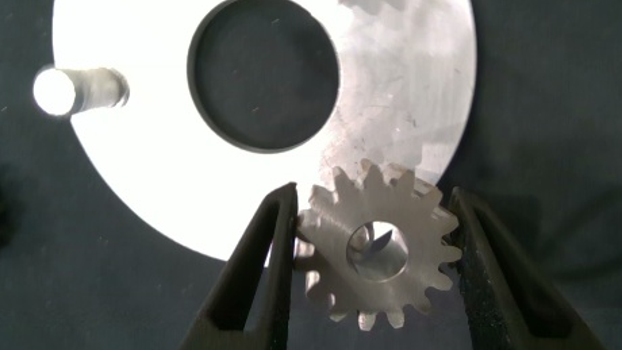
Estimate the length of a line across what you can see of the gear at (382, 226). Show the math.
True size ≈ 3.8 cm
Edges: (357, 312), (400, 168)
Apparent size = √((400 - 357)² + (312 - 168)²) = 150 px
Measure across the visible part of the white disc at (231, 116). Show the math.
True size ≈ 13.5 cm
Edges: (72, 116), (467, 116)
Apparent size = 467 - 72 = 395 px
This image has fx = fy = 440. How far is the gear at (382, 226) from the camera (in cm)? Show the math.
Depth = focal length · true size / apparent size = 440 · 3.8 / 150 = 11.1 cm
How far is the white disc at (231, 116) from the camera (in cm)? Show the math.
Depth = focal length · true size / apparent size = 440 · 13.5 / 395 = 15.0 cm
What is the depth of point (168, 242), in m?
0.172
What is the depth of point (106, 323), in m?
0.186
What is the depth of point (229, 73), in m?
0.149
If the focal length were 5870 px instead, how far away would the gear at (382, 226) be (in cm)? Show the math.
Depth = focal length · true size / apparent size = 5870 · 3.8 / 150 = 148.7 cm
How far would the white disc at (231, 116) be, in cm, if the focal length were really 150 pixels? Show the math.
Depth = focal length · true size / apparent size = 150 · 13.5 / 395 = 5.1 cm
